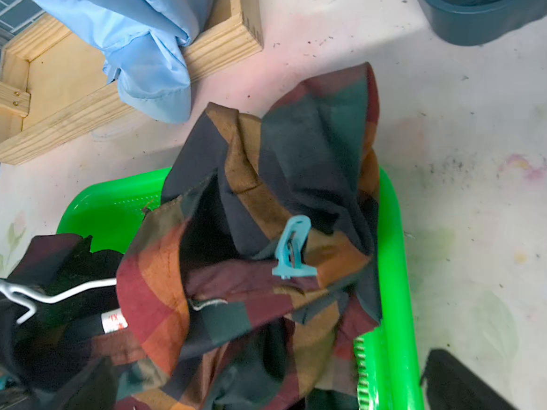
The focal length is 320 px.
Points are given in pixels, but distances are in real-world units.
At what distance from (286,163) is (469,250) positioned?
19.1cm

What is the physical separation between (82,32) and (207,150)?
1.065 feet

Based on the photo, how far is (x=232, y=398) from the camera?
224 mm

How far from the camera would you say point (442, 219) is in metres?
0.287

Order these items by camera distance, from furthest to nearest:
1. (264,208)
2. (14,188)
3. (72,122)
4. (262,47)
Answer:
(14,188)
(72,122)
(262,47)
(264,208)

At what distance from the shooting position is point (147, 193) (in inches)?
13.00

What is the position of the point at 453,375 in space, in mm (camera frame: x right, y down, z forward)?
(46, 40, 85)

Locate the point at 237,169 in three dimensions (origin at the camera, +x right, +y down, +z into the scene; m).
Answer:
(-0.022, -0.021, 0.194)

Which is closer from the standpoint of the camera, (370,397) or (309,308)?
(309,308)

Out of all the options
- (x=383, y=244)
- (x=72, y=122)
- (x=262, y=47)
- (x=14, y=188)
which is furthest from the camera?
(x=14, y=188)

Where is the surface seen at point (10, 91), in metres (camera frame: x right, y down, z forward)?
(-0.523, -0.211, 0.598)

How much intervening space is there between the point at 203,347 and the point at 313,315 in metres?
0.077

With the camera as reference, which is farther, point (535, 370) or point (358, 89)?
point (535, 370)

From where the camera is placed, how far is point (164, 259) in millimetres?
179

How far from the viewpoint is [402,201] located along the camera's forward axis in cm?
30.3

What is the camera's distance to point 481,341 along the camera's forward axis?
10.38 inches

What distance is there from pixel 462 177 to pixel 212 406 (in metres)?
0.267

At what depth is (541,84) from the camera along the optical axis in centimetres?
27.0

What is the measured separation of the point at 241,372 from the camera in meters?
0.218

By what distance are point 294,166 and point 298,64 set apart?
0.776 ft

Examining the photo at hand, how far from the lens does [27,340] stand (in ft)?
0.666

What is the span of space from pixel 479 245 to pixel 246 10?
0.339 m

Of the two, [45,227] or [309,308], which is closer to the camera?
[309,308]
